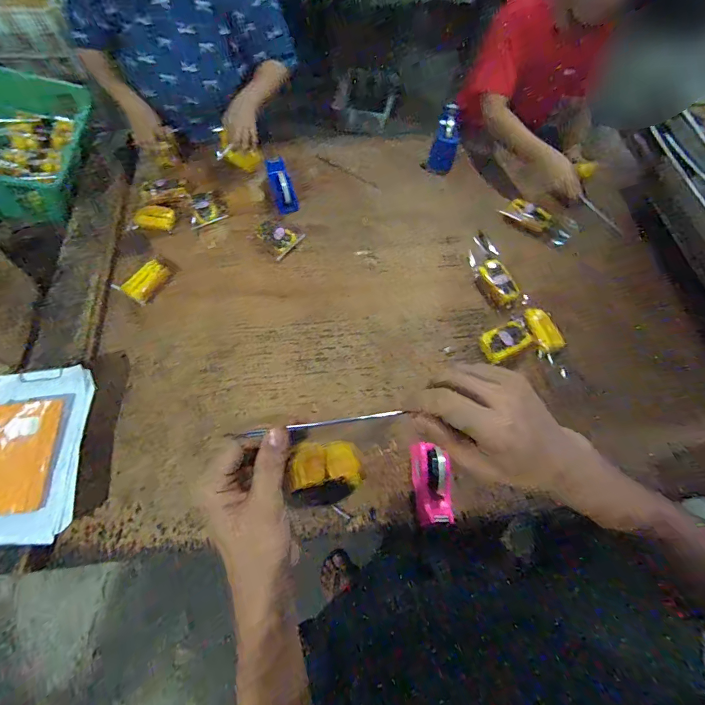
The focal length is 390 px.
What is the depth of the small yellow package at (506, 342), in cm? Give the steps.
Endpoints: (482, 353), (529, 331)
Real size ≈ 12.8 cm
Size in pixels = √((529 - 482)² + (353 - 331)²) = 52 px
Depth = focal length · real size / size in pixels = 390 · 12.8 / 52 = 96.0 cm
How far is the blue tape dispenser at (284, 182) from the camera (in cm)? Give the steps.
Endpoints: (270, 158), (289, 214)
Real size ≈ 17.6 cm
Size in pixels = √((289 - 270)² + (214 - 158)²) = 59 px
Depth = focal length · real size / size in pixels = 390 · 17.6 / 59 = 116.3 cm
